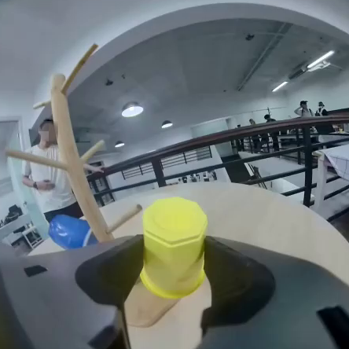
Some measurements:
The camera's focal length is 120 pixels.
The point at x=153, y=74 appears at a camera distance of 10.0 feet.
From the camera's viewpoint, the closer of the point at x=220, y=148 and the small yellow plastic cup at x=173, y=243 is the small yellow plastic cup at x=173, y=243.
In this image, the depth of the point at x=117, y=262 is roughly 0.2 feet.
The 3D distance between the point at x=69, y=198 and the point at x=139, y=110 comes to 7.9 feet.
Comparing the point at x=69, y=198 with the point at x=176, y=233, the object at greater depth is the point at x=69, y=198.
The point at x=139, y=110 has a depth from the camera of 8.5 feet.
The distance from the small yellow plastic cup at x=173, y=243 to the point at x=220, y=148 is 23.8 feet.
